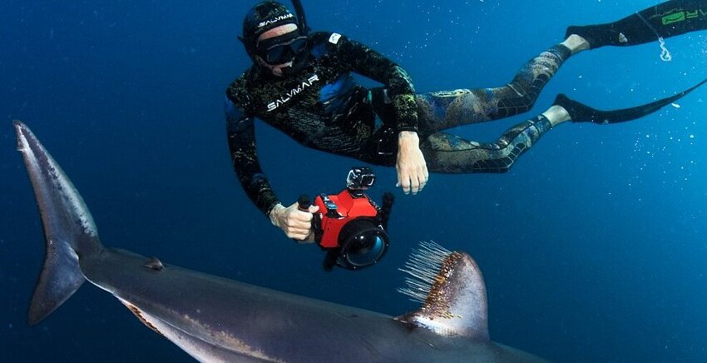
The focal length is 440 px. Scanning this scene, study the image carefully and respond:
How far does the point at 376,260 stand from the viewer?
3189 millimetres

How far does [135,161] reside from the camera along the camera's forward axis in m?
15.6

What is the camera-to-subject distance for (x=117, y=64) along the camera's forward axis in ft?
56.7

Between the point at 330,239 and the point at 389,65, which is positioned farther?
the point at 389,65

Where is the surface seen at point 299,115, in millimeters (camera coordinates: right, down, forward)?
(-564, -695, 4656)

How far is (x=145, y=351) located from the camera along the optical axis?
10742 mm

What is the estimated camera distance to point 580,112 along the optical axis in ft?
21.7

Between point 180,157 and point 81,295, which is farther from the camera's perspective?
point 180,157

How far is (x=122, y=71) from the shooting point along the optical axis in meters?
17.4

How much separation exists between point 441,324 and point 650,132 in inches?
1640

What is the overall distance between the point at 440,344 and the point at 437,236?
11948 millimetres

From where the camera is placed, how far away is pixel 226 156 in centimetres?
1538

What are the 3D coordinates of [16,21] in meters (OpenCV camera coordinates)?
(-13.18, -6.26, 17.31)

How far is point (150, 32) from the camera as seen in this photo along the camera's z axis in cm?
1792

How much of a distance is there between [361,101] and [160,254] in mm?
10864

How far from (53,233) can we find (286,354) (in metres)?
1.71

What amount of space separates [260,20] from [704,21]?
5.88 m

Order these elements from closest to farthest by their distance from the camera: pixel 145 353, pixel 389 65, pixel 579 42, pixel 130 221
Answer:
pixel 389 65
pixel 579 42
pixel 145 353
pixel 130 221

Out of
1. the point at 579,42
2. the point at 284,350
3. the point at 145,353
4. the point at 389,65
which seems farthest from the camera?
the point at 145,353

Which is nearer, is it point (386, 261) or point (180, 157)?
point (386, 261)

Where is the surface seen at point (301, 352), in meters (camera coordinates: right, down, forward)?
(-0.24, 0.79, 2.04)

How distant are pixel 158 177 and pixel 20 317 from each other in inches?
217

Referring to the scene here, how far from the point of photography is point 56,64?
17641mm
